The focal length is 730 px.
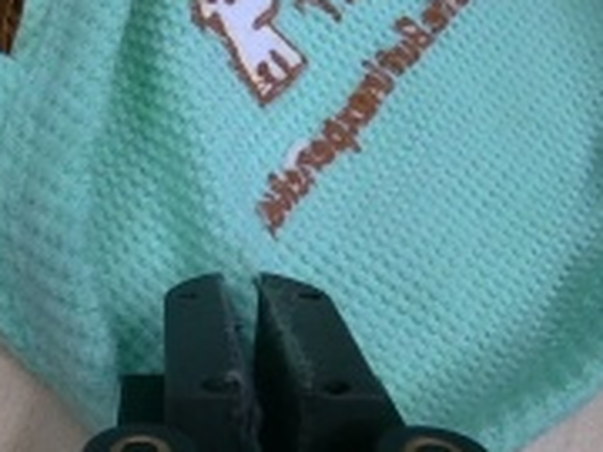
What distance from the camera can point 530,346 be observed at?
113 mm

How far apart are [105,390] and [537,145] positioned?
0.085 meters

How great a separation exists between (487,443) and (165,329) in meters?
0.047

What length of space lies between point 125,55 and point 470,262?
2.41 inches

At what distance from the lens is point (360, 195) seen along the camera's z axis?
114mm

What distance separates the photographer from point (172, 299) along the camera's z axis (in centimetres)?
9.0

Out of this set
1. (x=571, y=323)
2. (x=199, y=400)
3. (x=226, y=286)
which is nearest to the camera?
(x=199, y=400)

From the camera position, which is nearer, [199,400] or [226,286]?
[199,400]

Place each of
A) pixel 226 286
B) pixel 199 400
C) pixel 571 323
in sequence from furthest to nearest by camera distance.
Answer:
pixel 571 323, pixel 226 286, pixel 199 400

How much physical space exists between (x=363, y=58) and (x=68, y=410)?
0.075m

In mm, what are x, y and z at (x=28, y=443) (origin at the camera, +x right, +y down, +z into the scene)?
(-40, 32, 99)

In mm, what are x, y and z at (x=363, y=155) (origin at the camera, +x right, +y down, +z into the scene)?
(9, -11, 118)

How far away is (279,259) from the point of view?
10.3cm

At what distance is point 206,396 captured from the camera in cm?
7.1

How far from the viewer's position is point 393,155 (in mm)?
120

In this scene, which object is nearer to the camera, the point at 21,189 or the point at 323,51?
the point at 21,189

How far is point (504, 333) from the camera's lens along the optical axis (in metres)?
0.113

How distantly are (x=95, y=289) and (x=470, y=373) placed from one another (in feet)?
0.178

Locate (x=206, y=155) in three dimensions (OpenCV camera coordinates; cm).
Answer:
(-1.4, -1.0, 10.4)

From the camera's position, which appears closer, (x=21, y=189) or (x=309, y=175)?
(x=21, y=189)

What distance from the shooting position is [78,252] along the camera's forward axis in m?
0.090

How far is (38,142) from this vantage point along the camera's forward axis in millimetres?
93
